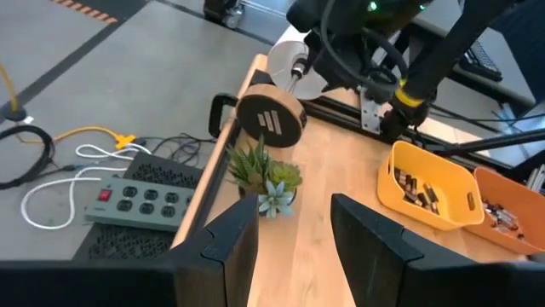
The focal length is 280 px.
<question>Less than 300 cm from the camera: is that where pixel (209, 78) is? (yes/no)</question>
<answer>yes</answer>
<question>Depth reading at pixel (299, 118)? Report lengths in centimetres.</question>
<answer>50.2</answer>
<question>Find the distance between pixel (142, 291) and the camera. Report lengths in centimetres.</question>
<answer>3.6</answer>
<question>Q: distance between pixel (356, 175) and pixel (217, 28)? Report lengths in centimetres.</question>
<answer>212.4</answer>
